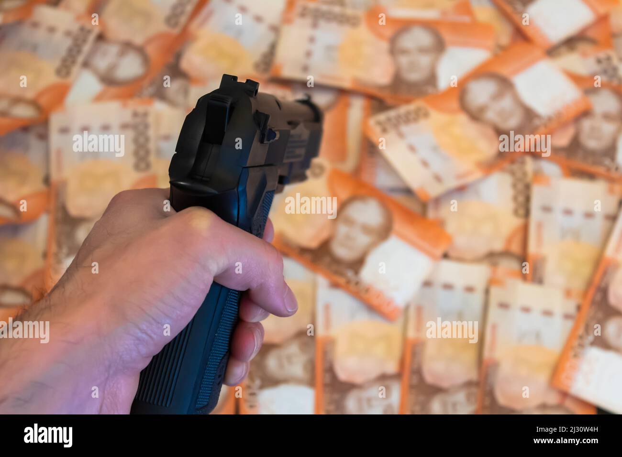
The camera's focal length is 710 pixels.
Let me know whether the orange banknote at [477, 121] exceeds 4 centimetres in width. Yes
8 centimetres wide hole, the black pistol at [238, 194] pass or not Yes
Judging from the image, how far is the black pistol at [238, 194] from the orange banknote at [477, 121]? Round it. 23 centimetres or so.
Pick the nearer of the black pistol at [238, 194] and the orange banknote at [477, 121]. The black pistol.
